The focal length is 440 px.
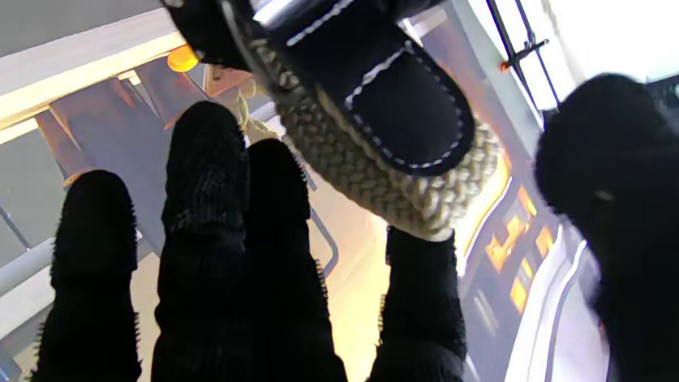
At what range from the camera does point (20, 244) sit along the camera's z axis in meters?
0.325

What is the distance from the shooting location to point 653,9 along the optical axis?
11.603ft

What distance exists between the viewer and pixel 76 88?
1.267 ft

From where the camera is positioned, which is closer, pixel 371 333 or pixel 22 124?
pixel 22 124

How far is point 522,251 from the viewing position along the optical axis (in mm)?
987

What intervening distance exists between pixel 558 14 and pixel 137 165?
9.214ft

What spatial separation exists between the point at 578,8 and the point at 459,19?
2620mm

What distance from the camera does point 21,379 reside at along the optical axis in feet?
1.000

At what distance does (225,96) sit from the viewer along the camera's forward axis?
50.6 cm

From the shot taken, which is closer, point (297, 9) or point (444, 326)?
point (297, 9)

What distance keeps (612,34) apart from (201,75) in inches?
161.03

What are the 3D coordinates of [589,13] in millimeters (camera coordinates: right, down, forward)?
(1818, -1315, 3506)

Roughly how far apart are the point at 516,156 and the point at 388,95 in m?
1.054

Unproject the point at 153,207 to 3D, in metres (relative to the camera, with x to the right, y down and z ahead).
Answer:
(-0.180, 0.016, 0.410)

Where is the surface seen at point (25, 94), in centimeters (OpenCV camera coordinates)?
(-27.6, -8.5, 35.3)

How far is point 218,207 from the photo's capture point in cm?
9.6

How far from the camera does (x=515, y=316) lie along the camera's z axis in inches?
35.42

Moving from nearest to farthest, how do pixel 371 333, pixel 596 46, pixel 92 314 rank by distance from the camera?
pixel 92 314
pixel 371 333
pixel 596 46

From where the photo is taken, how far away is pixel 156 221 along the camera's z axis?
0.407 m

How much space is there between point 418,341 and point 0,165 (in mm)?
369

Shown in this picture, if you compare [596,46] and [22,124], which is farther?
[596,46]

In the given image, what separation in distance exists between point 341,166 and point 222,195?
3.2cm

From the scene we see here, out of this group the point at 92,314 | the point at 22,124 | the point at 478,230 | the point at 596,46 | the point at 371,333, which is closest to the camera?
the point at 92,314
